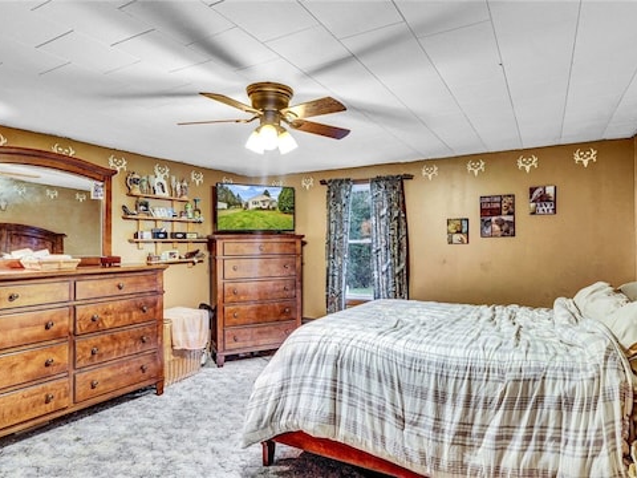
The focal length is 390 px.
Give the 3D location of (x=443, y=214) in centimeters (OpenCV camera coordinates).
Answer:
(149, -29, 454)

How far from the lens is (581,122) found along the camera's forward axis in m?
3.17

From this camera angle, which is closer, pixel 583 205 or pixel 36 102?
pixel 36 102

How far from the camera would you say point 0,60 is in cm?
222

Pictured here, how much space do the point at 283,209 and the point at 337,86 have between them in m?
3.02

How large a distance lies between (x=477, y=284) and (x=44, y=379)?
4013 millimetres

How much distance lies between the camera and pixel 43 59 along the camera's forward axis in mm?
2184

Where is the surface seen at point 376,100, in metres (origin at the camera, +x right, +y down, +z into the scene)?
(0.40, -0.96, 2.68)

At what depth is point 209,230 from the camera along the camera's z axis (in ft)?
17.1

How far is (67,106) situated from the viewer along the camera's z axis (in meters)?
2.92

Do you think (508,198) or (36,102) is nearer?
(36,102)

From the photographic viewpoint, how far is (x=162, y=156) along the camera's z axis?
448 cm

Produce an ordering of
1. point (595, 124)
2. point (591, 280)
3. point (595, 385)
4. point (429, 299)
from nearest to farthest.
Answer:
1. point (595, 385)
2. point (595, 124)
3. point (591, 280)
4. point (429, 299)

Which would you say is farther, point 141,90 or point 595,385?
point 141,90

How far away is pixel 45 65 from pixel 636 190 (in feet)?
15.5

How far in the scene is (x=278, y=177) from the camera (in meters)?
5.67

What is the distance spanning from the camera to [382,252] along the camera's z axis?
4.79 meters

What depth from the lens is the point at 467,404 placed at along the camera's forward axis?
184 centimetres

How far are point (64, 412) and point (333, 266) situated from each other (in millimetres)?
3113

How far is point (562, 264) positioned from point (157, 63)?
4001mm

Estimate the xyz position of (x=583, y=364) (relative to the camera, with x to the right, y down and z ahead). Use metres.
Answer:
(1.23, 0.58, 1.74)

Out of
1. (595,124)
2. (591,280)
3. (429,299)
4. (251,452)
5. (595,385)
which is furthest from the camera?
(429,299)

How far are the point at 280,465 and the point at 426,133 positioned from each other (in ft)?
9.35
